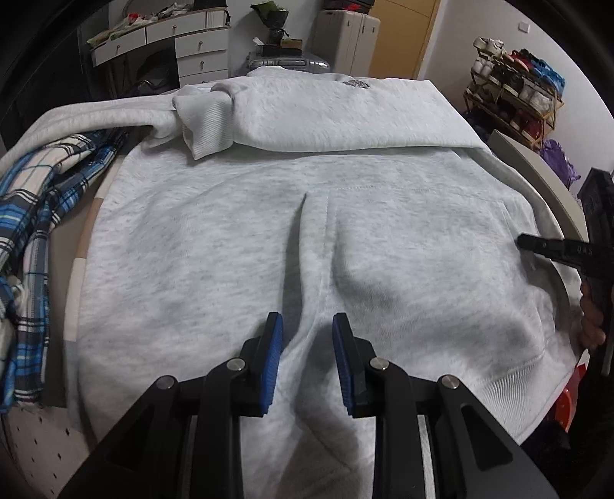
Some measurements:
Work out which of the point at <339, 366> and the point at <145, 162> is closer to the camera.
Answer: point at <339, 366>
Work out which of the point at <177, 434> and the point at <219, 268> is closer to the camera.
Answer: point at <177, 434>
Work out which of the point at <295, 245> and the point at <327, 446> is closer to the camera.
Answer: point at <327, 446>
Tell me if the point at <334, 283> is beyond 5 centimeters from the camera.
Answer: yes
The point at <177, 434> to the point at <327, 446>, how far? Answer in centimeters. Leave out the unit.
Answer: 6.7
